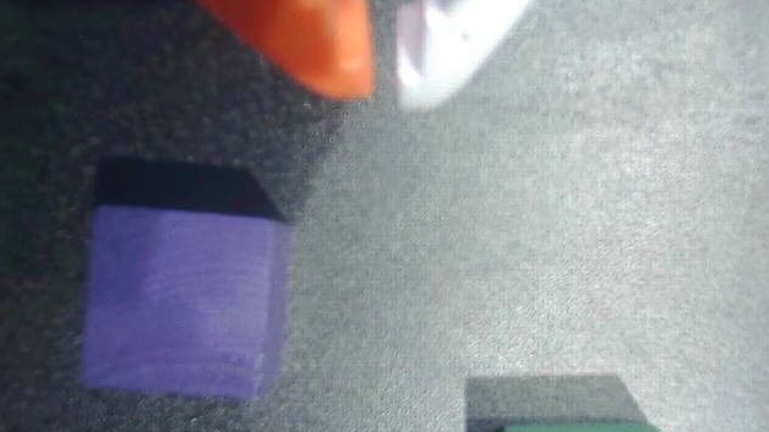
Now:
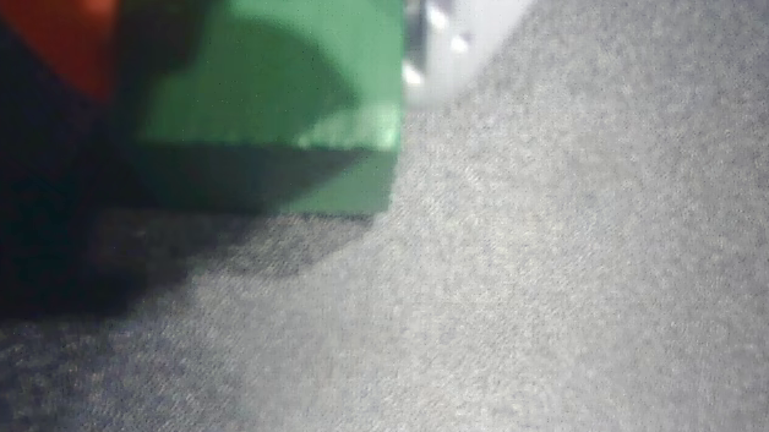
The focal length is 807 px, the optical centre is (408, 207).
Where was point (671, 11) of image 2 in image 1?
out of view
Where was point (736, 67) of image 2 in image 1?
out of view
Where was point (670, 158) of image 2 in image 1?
out of view
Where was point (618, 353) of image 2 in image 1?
out of view
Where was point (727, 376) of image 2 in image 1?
out of view
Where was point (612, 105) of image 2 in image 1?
out of view
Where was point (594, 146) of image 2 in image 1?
out of view
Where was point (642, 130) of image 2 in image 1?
out of view
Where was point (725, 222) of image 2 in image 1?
out of view
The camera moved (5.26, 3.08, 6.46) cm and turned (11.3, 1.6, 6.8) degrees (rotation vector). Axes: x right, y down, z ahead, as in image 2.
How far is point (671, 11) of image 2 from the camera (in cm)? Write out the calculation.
Match in image 1: out of view, so can't triangulate
Estimated depth ≈ 5.0 cm
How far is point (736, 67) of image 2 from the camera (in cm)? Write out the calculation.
Match in image 1: out of view, so can't triangulate
Estimated depth ≈ 4.9 cm
